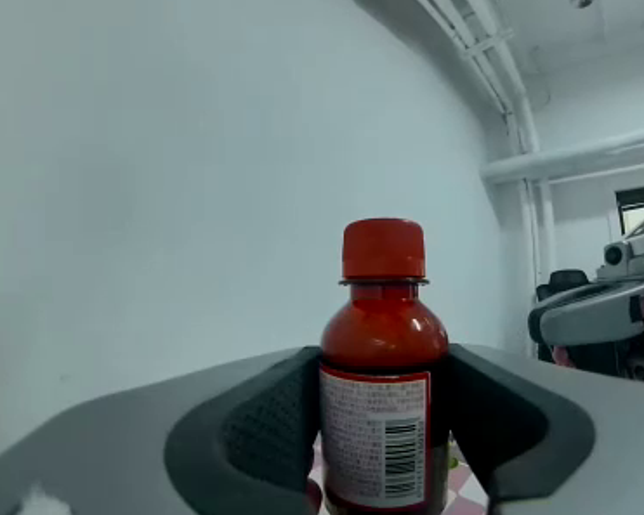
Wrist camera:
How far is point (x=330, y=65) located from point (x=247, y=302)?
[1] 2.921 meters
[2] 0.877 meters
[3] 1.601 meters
[2]
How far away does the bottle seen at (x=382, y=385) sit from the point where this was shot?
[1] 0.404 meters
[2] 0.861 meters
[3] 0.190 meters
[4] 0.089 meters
[4]
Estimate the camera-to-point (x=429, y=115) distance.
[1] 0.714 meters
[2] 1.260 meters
[2]
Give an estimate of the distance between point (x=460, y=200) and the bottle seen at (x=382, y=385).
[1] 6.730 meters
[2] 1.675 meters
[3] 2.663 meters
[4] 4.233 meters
[2]
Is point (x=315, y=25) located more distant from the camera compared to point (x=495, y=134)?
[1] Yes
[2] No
[2]
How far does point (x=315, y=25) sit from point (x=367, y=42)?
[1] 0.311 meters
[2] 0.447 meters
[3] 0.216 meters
[1]
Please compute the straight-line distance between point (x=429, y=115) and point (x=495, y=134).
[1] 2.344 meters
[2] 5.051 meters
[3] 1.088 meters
[3]
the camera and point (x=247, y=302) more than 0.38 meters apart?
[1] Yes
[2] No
[1]
